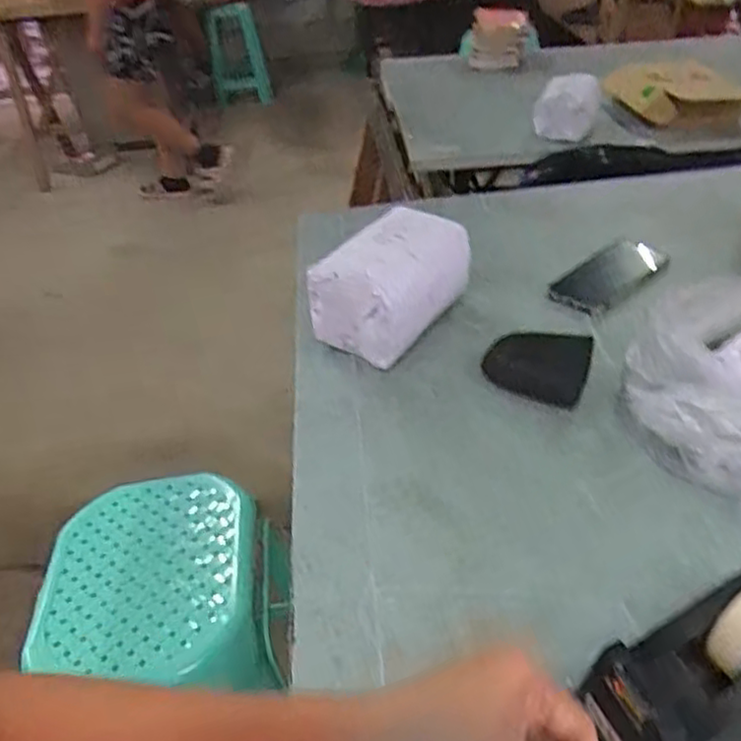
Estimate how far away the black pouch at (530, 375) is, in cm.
70.0
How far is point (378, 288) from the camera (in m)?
0.718
